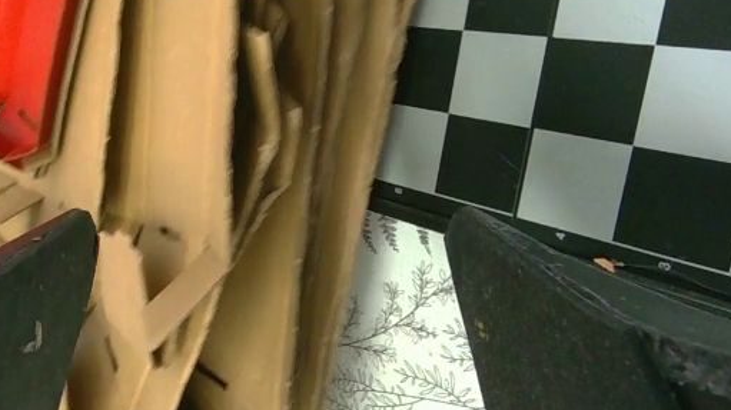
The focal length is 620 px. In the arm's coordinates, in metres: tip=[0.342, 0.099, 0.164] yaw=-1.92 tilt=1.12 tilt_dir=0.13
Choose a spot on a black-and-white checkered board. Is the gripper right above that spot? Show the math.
Black-and-white checkered board: pixel (637, 96)
Spot straight below the gripper: (508, 203)
Offset right in the picture ≈ 0.048 m
Offset up in the picture ≈ 0.039 m
Picture right, in the arm's axes = (cos(yaw), sin(yaw)) = (cos(-1.92), sin(-1.92)) = (-0.342, -0.940)
Picture up, in the arm's axes = (-sin(yaw), cos(yaw)) = (0.940, -0.342)
Move = offset right × picture right + offset up × picture up = 0.048 × (-0.342, -0.940) + 0.039 × (0.940, -0.342) = (0.020, -0.058) m
Target = tip + move = (0.342, 0.099) + (0.020, -0.058) = (0.362, 0.041) m
Length of the move = √(0.020² + (-0.058)²) = 0.061 m
Lined up (within 0.02 m)? 0.061 ≥ 0.02, so no
